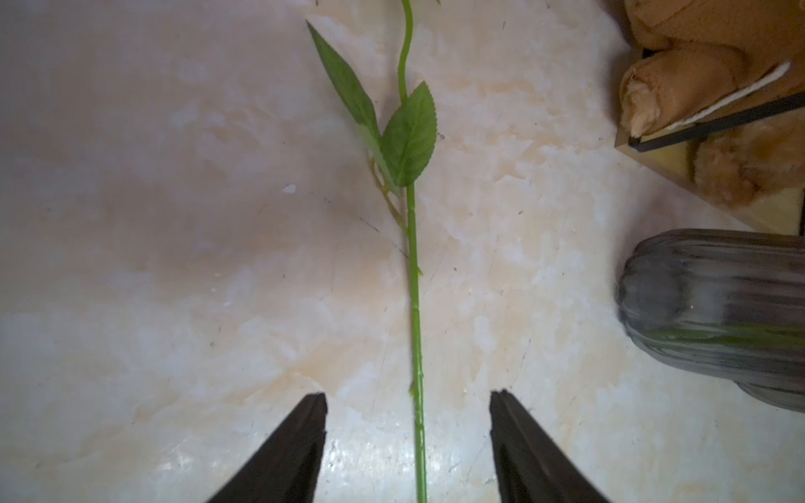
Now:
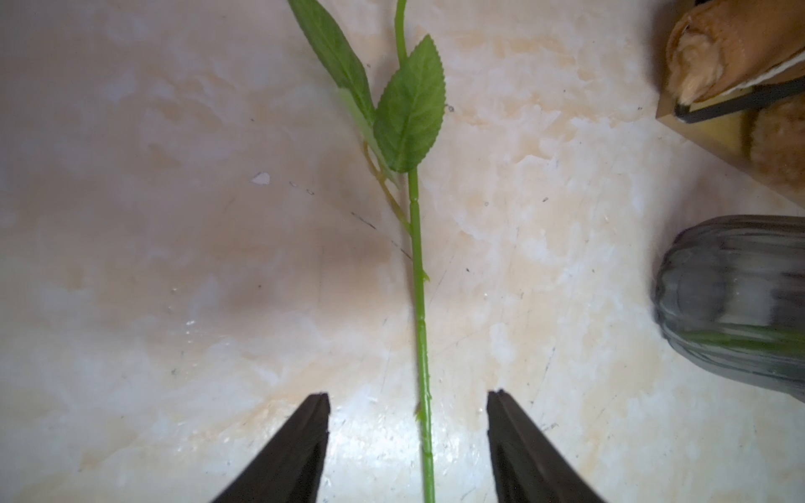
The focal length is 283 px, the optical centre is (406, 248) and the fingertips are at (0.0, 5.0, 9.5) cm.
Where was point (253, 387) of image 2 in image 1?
[275, 360]
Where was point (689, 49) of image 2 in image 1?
[634, 93]
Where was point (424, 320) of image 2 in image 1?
[418, 310]
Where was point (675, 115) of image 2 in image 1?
[628, 145]
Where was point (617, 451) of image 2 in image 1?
[588, 437]
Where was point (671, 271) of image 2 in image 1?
[631, 275]
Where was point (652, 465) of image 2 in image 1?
[621, 451]
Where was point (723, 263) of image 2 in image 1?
[677, 269]
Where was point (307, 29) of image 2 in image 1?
[332, 77]
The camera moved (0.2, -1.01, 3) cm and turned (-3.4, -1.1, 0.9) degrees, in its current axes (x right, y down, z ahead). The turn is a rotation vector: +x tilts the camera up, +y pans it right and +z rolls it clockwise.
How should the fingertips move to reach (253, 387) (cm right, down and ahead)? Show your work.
Match in image 1: (275, 360)
Lens distortion: small
Without the rotation = (275, 360) rotated by (3.4, 1.1, -0.9) degrees = (286, 342)
Disparity in y = 342 - 387 = -45 px
Pixels from centre = 342 - 248 = 94 px
Depth = (focal length * move down - pixels from centre * move ahead) / disparity = (283 * (-1.01) - 94 * 3) / (-45) = (-285.83 - 282) / (-45) = -567.83 / (-45) = 12.6 cm
Right of the camera ~ -6.9 cm
Down from the camera ~ 5.8 cm
From the fingertips = (right, down, depth) - fingertips = (-6.9, 5.8, 12.6) - (0.0, 5.0, 9.5) = (-6.9, 0.8, 3.1) cm
Between the fingers? no
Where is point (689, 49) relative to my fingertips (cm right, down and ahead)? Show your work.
Match in image 1: (634, 93)
Lens distortion: small
Without the rotation = (634, 93) rotated by (3.4, 1.1, -0.9) degrees = (649, 64)
Disparity in x = 649 - 689 = -40 px
Pixels from centre = 649 - 406 = 243 px
Depth = (focal length * move right - pixels from centre * move ahead) / disparity = (283 * 0.2 - 243 * 3) / (-40) = (56.6 - 729) / (-40) = -672.4 / (-40) = 16.8 cm
Right of the camera ~ 16.8 cm
Down from the camera ~ -11.1 cm
From the fingertips = (right, down, depth) - fingertips = (16.8, -11.1, 16.8) - (0.0, 5.0, 9.5) = (16.8, -16.1, 7.3) cm
Between the fingers? no
